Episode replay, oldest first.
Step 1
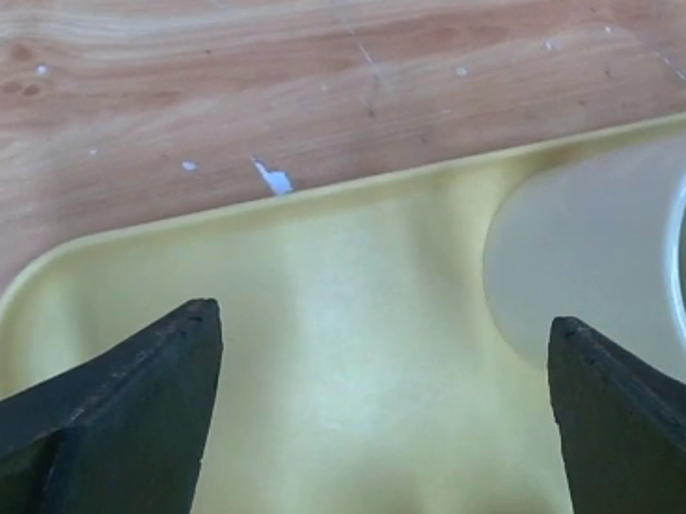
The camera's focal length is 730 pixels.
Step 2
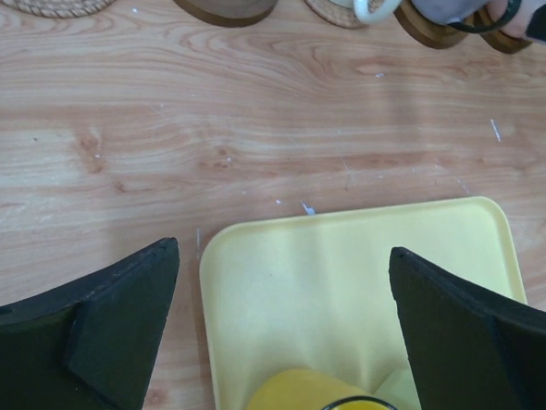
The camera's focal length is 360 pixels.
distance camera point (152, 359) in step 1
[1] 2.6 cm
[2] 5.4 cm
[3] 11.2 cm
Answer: [3]
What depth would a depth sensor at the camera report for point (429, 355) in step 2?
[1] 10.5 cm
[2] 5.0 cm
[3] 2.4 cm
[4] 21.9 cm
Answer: [1]
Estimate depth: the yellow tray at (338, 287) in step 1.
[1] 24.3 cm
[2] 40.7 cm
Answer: [1]
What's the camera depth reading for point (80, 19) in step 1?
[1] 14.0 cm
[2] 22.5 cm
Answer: [2]
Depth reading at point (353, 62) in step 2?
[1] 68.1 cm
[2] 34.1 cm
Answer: [2]
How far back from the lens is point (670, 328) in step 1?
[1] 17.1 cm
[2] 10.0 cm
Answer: [1]
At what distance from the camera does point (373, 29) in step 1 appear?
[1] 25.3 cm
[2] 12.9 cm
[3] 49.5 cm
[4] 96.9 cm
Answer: [1]
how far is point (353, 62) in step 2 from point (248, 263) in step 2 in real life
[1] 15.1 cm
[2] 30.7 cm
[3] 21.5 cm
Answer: [3]
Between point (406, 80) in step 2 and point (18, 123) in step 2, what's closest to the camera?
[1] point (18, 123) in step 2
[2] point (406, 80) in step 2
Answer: [1]
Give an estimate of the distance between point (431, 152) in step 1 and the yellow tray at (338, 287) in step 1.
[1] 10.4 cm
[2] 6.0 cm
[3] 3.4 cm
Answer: [2]
